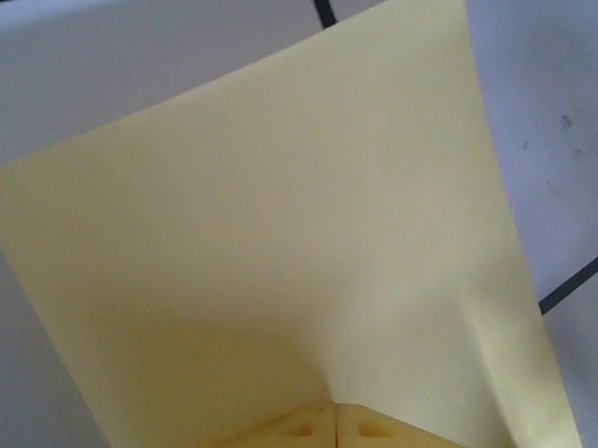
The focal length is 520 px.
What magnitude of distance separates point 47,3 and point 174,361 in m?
0.060

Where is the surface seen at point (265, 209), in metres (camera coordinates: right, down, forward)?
(-0.006, -0.003, 0.094)

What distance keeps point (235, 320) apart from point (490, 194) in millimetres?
70

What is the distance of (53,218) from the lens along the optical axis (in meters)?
0.080

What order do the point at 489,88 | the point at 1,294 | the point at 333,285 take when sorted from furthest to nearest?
the point at 489,88
the point at 333,285
the point at 1,294

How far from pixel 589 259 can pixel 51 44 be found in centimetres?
13.8

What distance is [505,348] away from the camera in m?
0.124

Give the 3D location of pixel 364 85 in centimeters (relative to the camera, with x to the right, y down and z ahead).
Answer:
(1.3, -2.8, 10.5)

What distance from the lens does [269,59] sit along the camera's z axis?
98 mm

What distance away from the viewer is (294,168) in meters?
0.097

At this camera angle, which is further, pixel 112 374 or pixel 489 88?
pixel 489 88

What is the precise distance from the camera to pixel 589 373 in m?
0.139

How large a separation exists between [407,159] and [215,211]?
1.76 inches

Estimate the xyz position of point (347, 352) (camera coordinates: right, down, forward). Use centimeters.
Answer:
(1.0, 2.6, 10.2)

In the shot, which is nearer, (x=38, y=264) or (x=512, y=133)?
(x=38, y=264)

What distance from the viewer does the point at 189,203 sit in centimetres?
8.8

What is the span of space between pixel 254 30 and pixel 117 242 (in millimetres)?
46

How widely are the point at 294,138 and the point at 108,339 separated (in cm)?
4.8

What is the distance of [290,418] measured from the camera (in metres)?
0.083

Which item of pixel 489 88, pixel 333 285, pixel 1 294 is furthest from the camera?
pixel 489 88

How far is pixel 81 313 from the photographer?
0.080 m

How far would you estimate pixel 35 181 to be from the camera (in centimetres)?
8.0

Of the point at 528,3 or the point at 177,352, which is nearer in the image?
the point at 177,352
